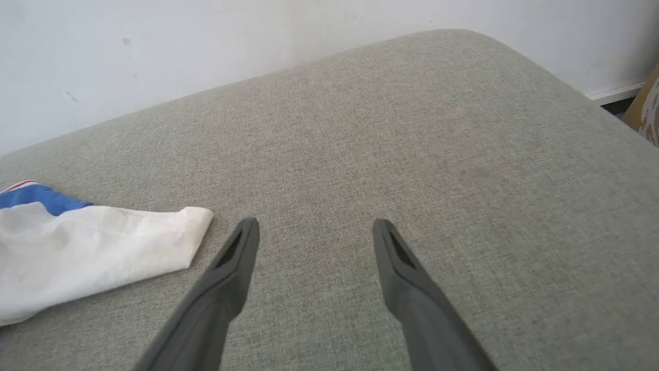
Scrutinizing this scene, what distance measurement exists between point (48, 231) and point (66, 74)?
0.352m

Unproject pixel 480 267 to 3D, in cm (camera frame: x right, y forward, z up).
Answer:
(7.4, 15.1, -4.1)

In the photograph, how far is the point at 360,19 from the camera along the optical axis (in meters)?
0.428

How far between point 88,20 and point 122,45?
1.75 inches

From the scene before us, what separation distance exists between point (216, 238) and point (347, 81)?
0.190 metres

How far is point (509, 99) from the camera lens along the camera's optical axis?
0.799 ft

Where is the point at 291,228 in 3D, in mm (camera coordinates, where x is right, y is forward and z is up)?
(-23, 176, -26)

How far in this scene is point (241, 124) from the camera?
26.0 cm

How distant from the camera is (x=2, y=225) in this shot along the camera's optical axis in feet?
0.548

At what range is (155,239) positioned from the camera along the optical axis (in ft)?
0.567

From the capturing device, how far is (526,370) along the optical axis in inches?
4.80

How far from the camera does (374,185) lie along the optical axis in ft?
0.626

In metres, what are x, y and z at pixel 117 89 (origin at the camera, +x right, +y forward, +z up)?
(-0.315, 0.425, 0.143)

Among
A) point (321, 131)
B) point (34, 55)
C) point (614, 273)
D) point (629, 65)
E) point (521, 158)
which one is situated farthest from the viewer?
point (629, 65)

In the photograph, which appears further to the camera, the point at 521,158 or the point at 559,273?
the point at 521,158

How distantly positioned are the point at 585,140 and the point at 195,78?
0.459 m

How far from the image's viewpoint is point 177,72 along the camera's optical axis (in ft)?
1.399

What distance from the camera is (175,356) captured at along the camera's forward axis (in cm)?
5.8

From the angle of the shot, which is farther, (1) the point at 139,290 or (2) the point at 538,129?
(2) the point at 538,129

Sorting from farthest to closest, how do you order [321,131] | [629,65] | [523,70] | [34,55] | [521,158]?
[629,65] > [34,55] > [523,70] > [321,131] > [521,158]

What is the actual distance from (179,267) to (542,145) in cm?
24.3

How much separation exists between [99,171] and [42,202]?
5.0cm

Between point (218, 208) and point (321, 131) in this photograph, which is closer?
point (218, 208)
